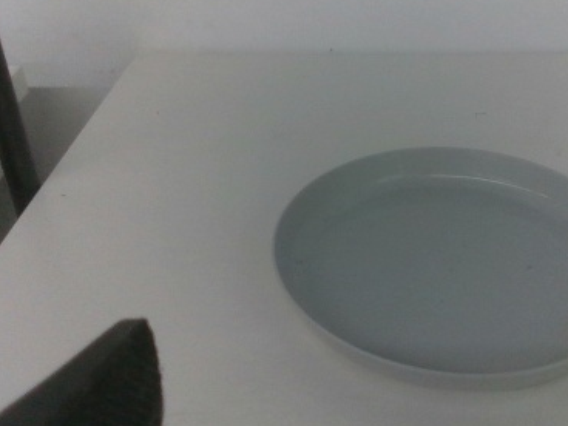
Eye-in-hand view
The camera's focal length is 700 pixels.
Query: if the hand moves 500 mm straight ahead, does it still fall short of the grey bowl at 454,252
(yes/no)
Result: no
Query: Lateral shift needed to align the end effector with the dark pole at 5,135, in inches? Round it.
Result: left 8 in
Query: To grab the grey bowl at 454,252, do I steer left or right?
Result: right
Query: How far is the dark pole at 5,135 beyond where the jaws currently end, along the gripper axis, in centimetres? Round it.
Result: about 30 cm
